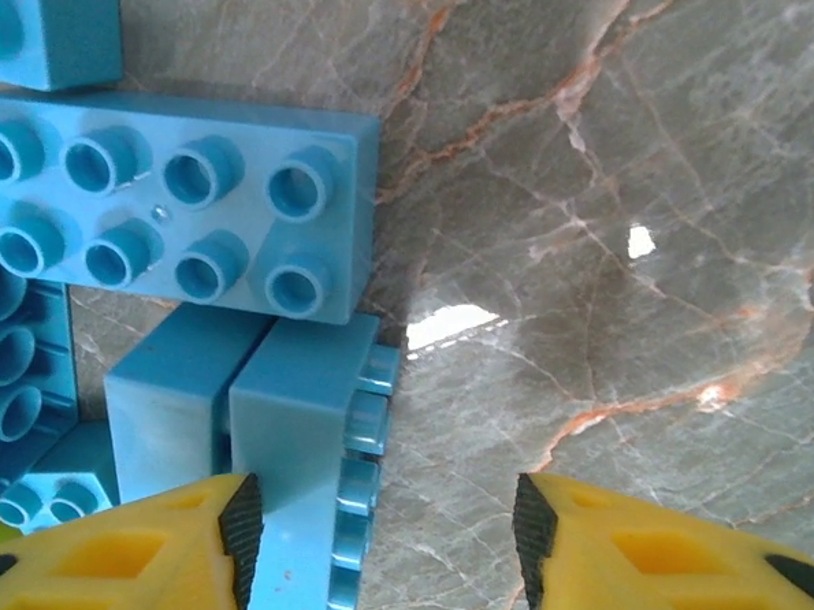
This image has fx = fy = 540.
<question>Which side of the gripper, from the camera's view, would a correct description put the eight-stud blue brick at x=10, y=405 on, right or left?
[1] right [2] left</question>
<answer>[2]</answer>
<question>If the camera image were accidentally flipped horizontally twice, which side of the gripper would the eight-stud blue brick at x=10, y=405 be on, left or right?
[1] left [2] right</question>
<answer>[1]</answer>
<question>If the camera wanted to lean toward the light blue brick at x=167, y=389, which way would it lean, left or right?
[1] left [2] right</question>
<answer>[1]</answer>
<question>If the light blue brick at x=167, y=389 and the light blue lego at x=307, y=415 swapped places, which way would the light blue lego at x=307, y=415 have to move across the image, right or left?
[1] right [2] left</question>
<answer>[2]</answer>
